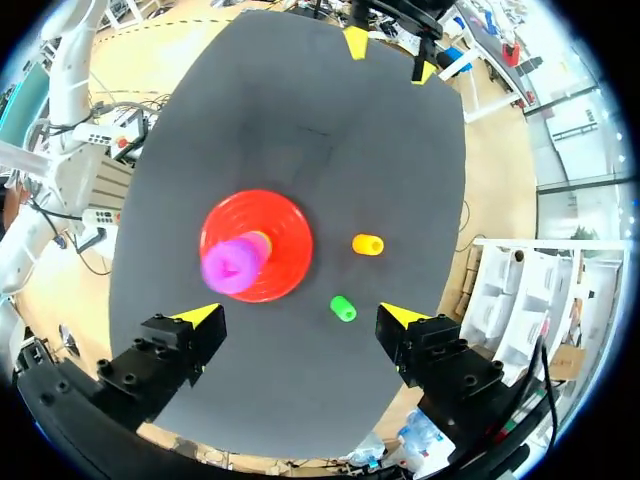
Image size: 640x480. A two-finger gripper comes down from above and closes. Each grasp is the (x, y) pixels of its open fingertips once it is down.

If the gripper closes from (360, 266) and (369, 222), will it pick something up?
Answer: Yes

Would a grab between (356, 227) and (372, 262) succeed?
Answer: Yes

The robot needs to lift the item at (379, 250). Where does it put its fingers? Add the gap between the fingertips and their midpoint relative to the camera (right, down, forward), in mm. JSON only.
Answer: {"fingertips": [[363, 260], [367, 229]], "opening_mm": 50, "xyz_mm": [90, 18, 329]}

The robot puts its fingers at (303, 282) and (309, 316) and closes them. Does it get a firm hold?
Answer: No

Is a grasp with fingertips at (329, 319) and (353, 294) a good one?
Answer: Yes

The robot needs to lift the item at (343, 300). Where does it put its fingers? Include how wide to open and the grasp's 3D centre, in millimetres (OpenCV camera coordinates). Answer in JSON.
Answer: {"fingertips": [[330, 316], [352, 297]], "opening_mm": 46, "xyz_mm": [53, 117, 322]}

